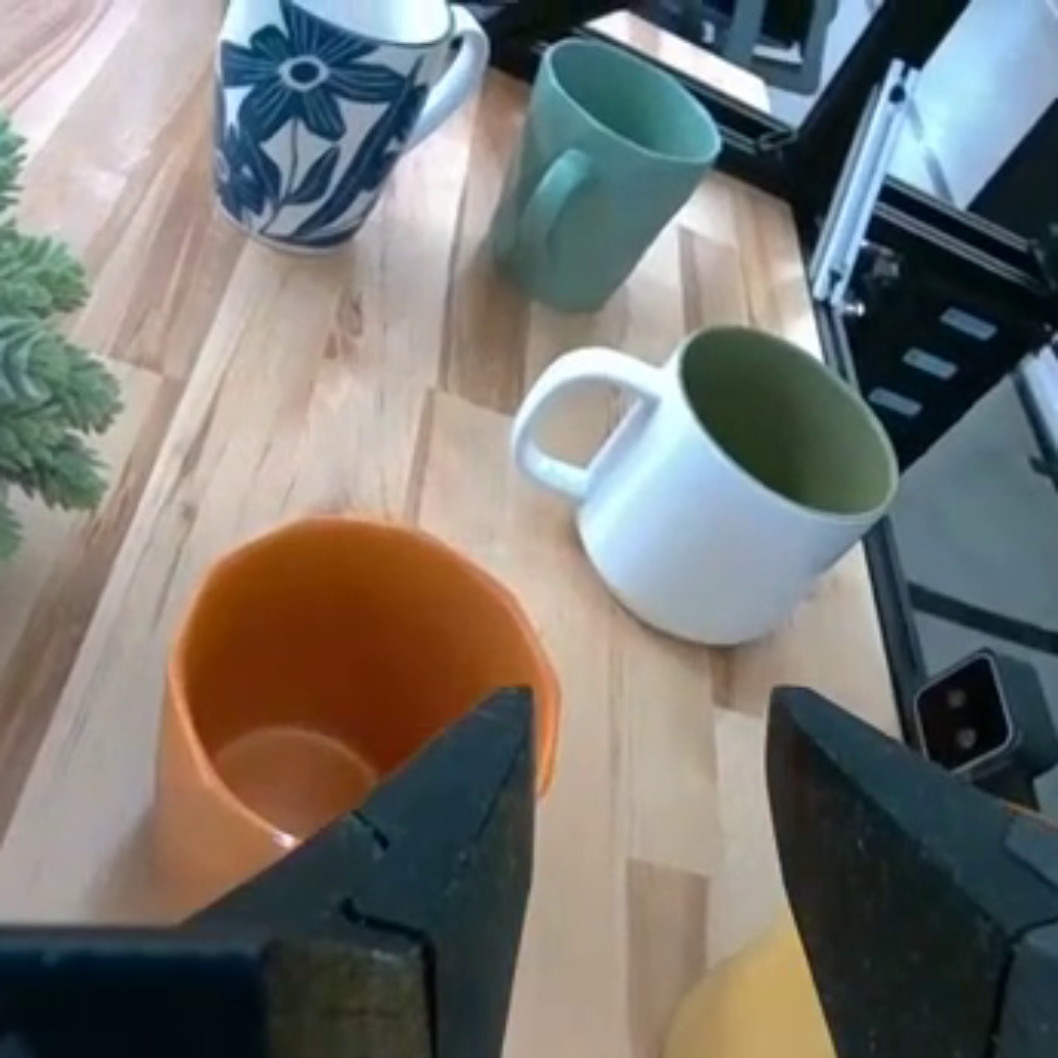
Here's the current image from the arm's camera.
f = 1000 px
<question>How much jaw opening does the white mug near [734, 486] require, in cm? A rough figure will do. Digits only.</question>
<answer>12</answer>
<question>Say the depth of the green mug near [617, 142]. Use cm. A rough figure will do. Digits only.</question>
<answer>42</answer>
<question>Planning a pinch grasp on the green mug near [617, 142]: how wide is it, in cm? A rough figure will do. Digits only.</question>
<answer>8</answer>
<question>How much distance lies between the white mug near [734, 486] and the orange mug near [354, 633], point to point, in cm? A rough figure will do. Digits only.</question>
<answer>14</answer>
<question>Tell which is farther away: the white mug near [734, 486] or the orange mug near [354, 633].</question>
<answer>white mug</answer>
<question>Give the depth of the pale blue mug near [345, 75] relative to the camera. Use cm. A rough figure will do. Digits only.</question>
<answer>37</answer>
